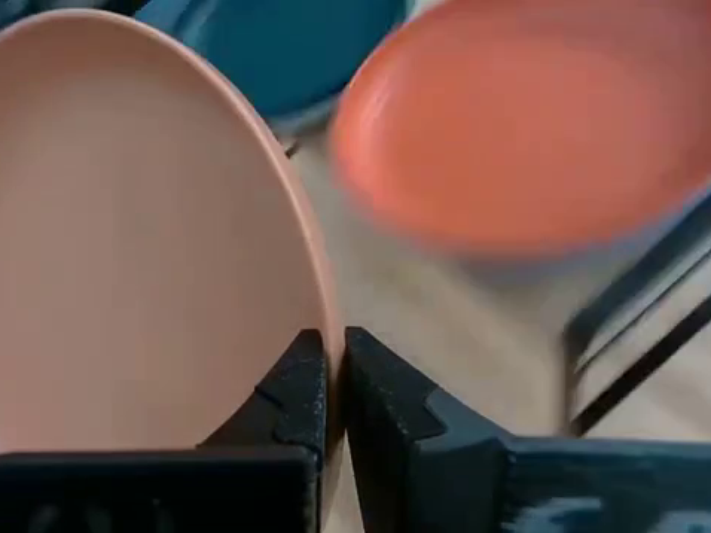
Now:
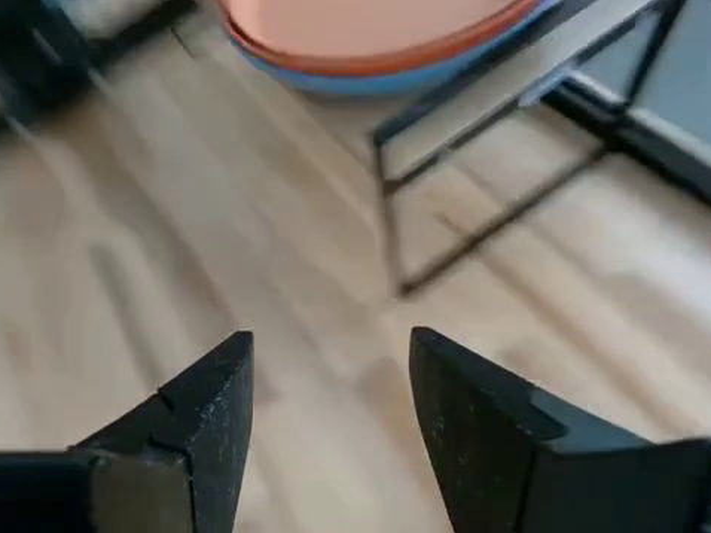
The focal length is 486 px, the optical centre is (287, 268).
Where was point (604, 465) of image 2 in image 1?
on the gripper
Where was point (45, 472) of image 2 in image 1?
on the gripper
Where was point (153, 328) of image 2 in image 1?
hidden
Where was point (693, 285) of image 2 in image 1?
out of view
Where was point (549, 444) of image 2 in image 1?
on the gripper
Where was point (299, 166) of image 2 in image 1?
[416, 286]
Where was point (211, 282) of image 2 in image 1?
hidden
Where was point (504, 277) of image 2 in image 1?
[703, 403]
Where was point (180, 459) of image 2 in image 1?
on the gripper
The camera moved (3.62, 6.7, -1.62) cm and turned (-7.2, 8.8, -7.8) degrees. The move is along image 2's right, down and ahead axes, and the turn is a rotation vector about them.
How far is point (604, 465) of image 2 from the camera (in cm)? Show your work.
Same point in image 1: it moves with the camera, so can't triangulate
Depth by eye ≈ 4.9 cm
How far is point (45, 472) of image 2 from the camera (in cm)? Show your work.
Same point in image 1: it moves with the camera, so can't triangulate
Depth by eye ≈ 3.6 cm
